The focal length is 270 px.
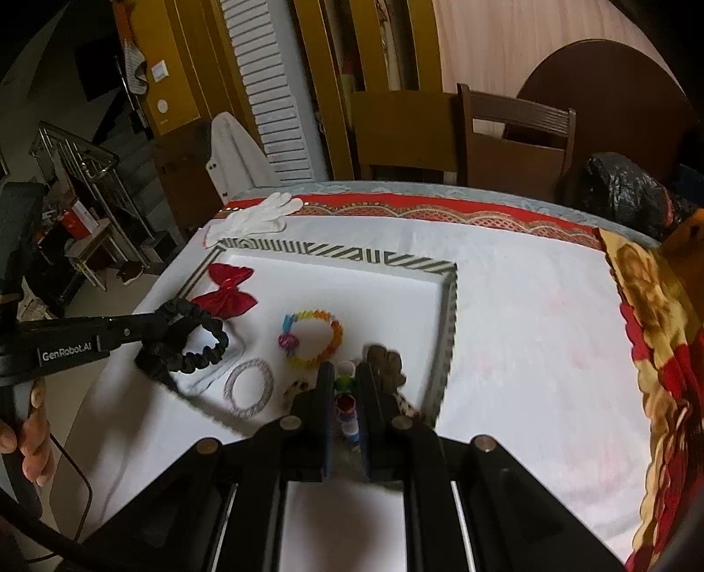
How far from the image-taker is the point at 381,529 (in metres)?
0.15

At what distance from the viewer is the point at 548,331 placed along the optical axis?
0.23 meters

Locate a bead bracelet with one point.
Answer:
(346, 405)

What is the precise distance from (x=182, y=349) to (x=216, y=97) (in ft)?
3.24

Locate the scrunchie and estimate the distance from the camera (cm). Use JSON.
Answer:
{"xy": [207, 352], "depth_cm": 18.7}

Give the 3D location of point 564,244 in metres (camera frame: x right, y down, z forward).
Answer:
(0.350, -0.088, 0.305)

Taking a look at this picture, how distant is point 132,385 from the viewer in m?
0.27

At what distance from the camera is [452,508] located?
4.2 cm

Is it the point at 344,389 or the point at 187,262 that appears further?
the point at 187,262

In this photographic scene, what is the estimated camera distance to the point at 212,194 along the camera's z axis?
92.1cm

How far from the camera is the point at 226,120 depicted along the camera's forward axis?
0.71 metres

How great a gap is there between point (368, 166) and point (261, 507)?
0.96m

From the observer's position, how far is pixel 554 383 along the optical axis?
197 mm

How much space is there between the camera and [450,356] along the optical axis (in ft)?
0.67

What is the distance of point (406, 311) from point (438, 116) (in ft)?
2.31

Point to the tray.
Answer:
[449, 308]

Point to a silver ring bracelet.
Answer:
(249, 387)

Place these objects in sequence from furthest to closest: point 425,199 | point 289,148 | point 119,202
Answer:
point 119,202 → point 289,148 → point 425,199

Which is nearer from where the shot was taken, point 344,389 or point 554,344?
point 344,389

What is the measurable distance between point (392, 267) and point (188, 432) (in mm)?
294

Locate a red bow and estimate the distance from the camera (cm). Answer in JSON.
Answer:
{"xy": [227, 292], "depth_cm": 32.0}

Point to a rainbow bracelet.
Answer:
(315,339)

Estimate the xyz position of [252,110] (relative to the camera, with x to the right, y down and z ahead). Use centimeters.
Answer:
(-33.9, -73.7, 80.9)
